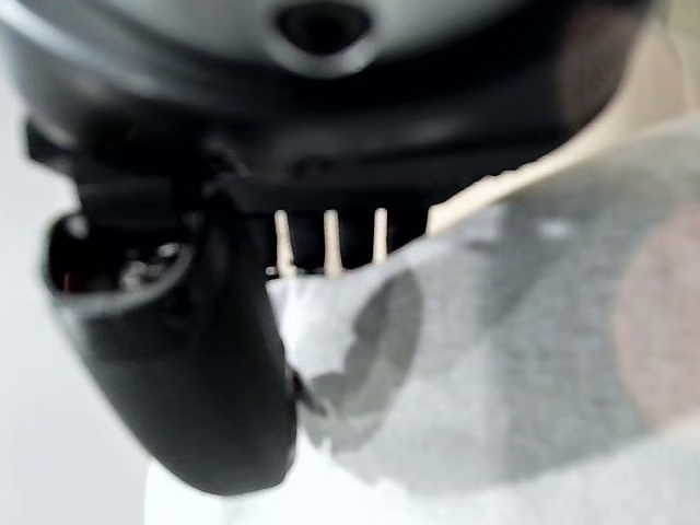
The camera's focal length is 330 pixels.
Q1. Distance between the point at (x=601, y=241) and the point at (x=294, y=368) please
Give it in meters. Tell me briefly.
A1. 0.100 meters

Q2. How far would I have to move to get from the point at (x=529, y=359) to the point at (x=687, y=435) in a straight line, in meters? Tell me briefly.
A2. Best guess: 0.038 meters.

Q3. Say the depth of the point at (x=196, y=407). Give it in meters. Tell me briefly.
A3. About 0.061 meters from the camera.

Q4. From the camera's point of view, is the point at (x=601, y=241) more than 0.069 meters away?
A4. yes

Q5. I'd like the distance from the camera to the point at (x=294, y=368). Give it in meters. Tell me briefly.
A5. Its depth is about 0.105 meters.

